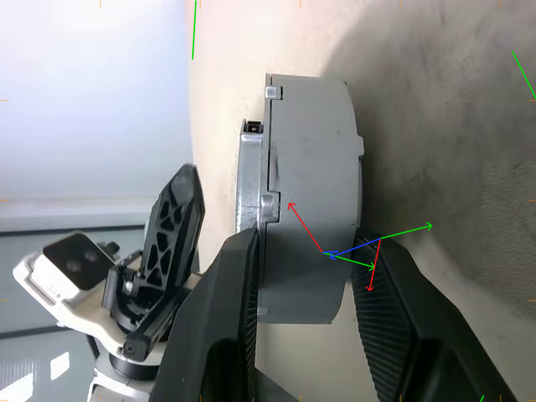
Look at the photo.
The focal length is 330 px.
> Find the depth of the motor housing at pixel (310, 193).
8.5cm.
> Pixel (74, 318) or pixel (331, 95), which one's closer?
Pixel (331, 95).
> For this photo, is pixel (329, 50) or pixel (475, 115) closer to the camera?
Pixel (475, 115).
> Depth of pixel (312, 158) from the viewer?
8.7cm.
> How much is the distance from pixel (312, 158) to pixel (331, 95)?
2.2cm.
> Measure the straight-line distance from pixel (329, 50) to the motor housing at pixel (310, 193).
8.7cm.
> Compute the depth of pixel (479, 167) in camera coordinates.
7.8cm.
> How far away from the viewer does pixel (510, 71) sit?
6.9cm.
